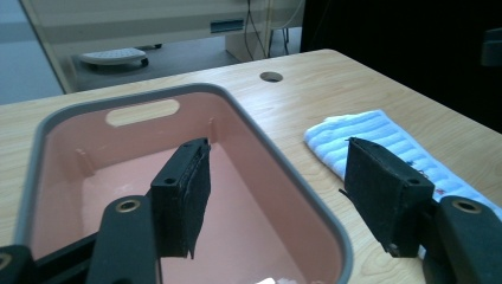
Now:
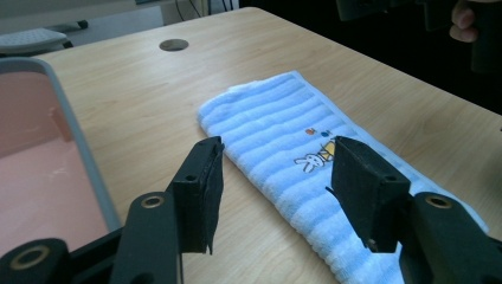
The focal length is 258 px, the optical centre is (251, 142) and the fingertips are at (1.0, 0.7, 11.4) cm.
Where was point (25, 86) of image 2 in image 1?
[200, 102]
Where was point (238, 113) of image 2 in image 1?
[338, 138]
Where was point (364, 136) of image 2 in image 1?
[442, 169]
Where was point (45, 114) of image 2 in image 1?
[205, 121]
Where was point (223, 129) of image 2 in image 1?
[328, 149]
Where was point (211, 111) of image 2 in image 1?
[317, 134]
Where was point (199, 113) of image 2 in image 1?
[306, 134]
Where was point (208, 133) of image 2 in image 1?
[316, 150]
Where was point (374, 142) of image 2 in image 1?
[452, 175]
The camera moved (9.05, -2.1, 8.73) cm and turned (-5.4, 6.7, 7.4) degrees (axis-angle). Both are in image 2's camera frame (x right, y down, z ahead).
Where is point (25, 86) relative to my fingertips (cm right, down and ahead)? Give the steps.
Same point in image 1: (200, 102)
Lens distortion: small
Without the rotation = (200, 102) rotated by (5.4, -6.7, -7.4) degrees = (160, 84)
Shift in x = 160 - 25 = 135 px
Pixels from centre = 160 - 251 = -91 px
Depth = (focal length * move right - pixels from centre * move ahead) / shift = (258 * 9.05 - (-91) * 8.73) / 135 = (2334.9 - (-794.43)) / 135 = 3129.33 / 135 = 23.2 cm
Right of the camera ≈ -20.6 cm
Down from the camera ≈ -5.0 cm
Offset = (right, down, depth) - fingertips = (-20.6, -5.0, 23.2) - (1.0, 0.7, 11.4) = (-21.6, -5.7, 11.8) cm
Is that point where the fingertips would close? no
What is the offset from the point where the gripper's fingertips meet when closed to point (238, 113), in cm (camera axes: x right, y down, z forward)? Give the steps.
Same point in image 1: (338, 138)
Lens distortion: small
Without the rotation = (338, 138) rotated by (5.4, -6.7, -7.4) degrees = (303, 105)
Shift in x = 303 - 238 = 65 px
Pixels from centre = 303 - 251 = 52 px
Depth = (focal length * move right - pixels from centre * move ahead) / shift = (258 * 9.05 - 52 * 8.73) / 65 = (2334.9 - 453.96) / 65 = 1880.94 / 65 = 28.9 cm
Right of the camera = (x - centre x) * depth / focal length = (238 - 251) * 28.9 / 258 = -1.5 cm
Down from the camera = (y - centre y) * depth / focal length = (113 - 142) * 28.9 / 258 = -3.2 cm
Offset = (right, down, depth) - fingertips = (-1.5, -3.2, 28.9) - (1.0, 0.7, 11.4) = (-2.5, -3.9, 17.5) cm
Is that point where the fingertips would close? no
